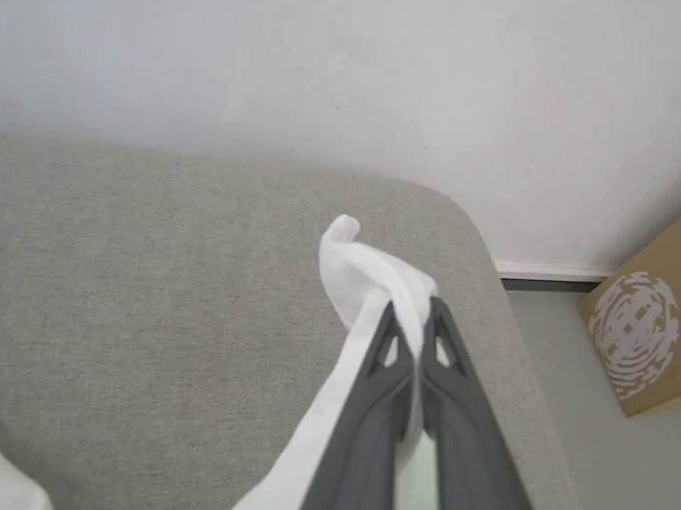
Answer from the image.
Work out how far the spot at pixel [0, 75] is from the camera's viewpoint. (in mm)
470
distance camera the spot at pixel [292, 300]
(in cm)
33.2
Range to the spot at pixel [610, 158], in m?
0.602
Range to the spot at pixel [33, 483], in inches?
8.8
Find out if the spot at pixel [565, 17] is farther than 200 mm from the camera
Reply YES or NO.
YES
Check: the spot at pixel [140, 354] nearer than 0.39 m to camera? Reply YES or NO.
YES
